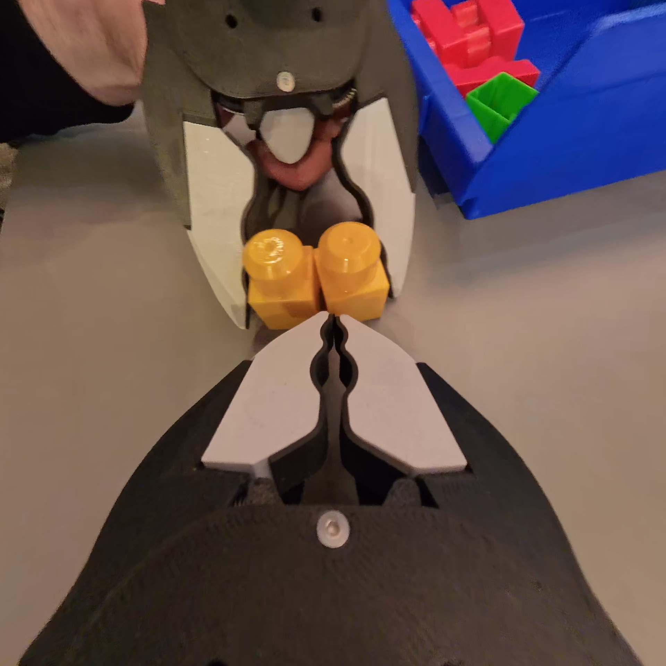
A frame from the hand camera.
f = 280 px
- Need the closer of the grey table near (107, 360) and the blue bin near (577, 145) to the camera.
- The blue bin
- Quick one: depth of the point at (441, 144)? [cm]
- About 16.1 centimeters
- I need the actual distance from the blue bin near (577, 145) to the point at (612, 295), not the on-screen one. [cm]
- About 8.6 centimeters
- How far from the point at (235, 145) is the grey table near (107, 360)? [cm]
- About 14.6 centimeters
- From where this photo was taken, how far away is the point at (640, 33)? [cm]
- About 9.1 centimeters
- distance from camera to the point at (235, 145)? [cm]
- About 11.5 centimeters
- Guess how far the point at (162, 80) is from the lens. [cm]
- About 10.3 centimeters
